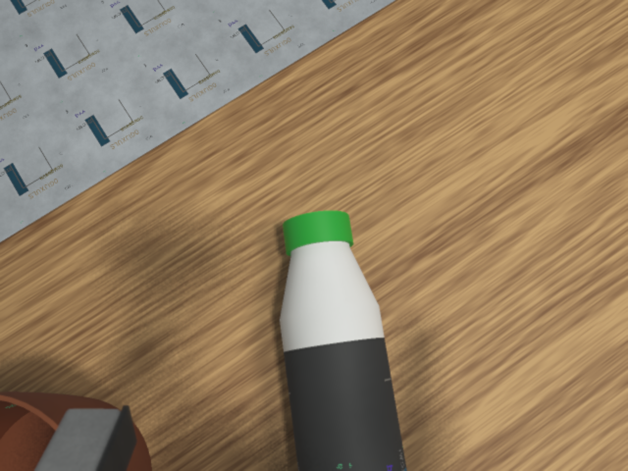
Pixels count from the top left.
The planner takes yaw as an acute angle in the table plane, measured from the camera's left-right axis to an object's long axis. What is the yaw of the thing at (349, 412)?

82 degrees

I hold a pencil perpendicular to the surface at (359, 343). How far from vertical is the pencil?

26 degrees

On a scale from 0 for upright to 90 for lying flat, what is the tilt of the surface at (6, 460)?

90 degrees

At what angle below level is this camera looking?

76 degrees

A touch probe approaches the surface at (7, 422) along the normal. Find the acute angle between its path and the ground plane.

7 degrees

